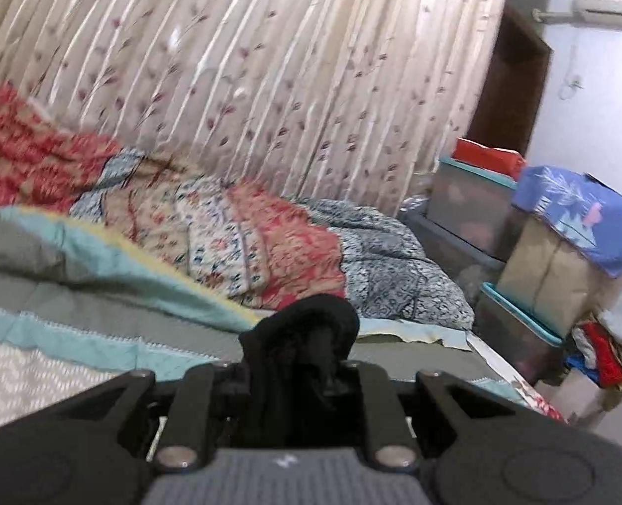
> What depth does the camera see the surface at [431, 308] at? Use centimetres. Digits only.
107.8
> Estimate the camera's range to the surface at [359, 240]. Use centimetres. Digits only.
104.8
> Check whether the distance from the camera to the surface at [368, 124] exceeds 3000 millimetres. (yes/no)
No
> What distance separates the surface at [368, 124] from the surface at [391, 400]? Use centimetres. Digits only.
158.2
